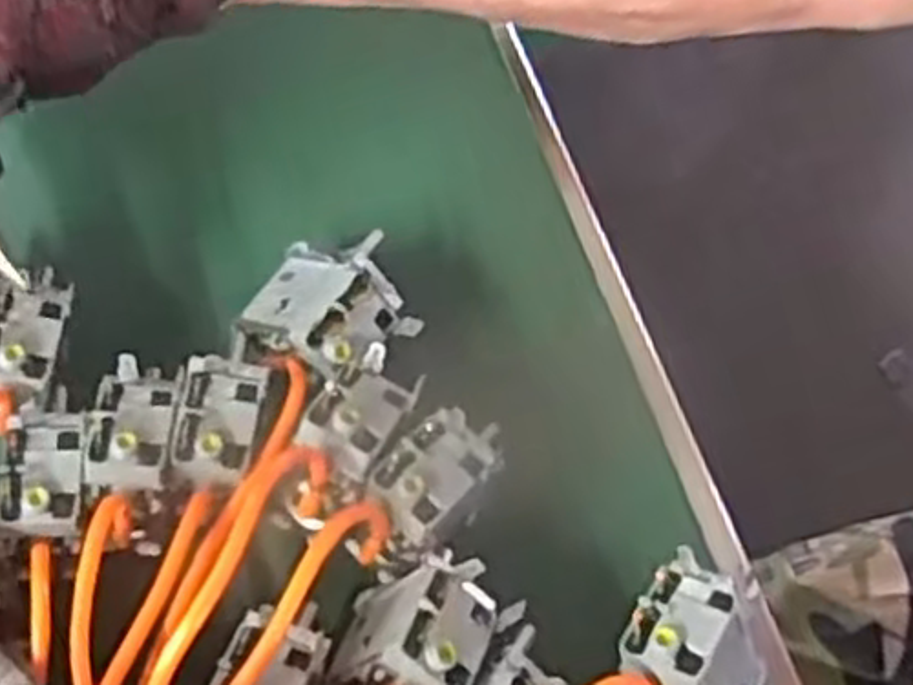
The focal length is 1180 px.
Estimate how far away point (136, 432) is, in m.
0.34
